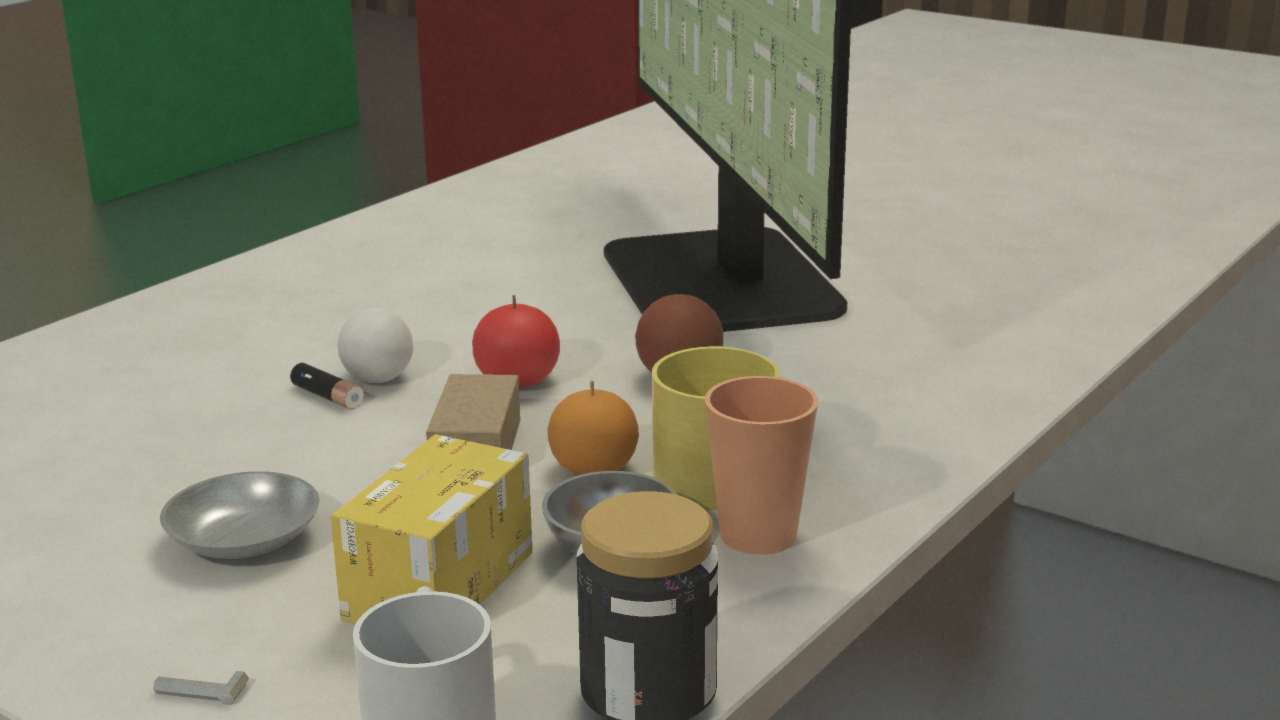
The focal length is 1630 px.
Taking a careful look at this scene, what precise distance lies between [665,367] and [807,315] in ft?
0.931

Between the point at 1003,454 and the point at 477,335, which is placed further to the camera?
the point at 477,335

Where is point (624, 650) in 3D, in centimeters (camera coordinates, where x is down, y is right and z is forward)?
(14.6, -0.8, 81.7)

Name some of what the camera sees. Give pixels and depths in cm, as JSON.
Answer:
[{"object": "box", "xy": [434, 526], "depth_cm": 89.6}, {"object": "cup", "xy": [760, 459], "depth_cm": 96.5}]

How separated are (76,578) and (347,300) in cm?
45.9

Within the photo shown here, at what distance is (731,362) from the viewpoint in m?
1.095

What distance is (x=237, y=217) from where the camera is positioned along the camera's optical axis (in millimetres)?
3501

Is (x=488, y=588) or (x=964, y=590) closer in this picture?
(x=488, y=588)

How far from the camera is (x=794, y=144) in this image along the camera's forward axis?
1173mm

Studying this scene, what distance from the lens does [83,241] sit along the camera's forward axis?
3.370 metres

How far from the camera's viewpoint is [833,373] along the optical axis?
4.087ft

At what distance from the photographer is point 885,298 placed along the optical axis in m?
1.386

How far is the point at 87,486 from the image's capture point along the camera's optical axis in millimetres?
1090

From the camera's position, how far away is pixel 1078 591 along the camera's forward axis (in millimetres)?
2098

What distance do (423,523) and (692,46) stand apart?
0.651 m

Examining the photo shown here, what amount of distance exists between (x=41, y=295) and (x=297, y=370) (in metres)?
2.071

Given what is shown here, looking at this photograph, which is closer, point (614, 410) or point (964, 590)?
point (614, 410)

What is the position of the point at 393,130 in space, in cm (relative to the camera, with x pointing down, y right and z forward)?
(-58.0, -62.3, 411.3)
